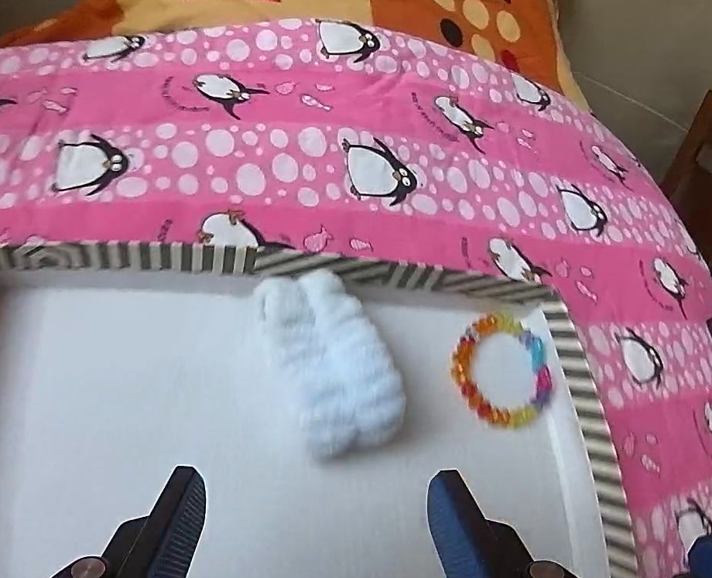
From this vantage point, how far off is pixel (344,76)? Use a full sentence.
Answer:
From the lens, pixel (344,76) is about 14.0 inches away.
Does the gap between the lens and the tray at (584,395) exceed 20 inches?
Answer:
nope
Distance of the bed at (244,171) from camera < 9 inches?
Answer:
nope
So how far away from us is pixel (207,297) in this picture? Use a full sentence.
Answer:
In camera coordinates, pixel (207,297) has a depth of 9.3 inches.
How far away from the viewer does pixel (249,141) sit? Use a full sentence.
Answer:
In this image, the depth of pixel (249,141) is roughly 11.9 inches.
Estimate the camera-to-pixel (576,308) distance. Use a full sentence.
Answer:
Looking through the camera, pixel (576,308) is about 12.9 inches away.
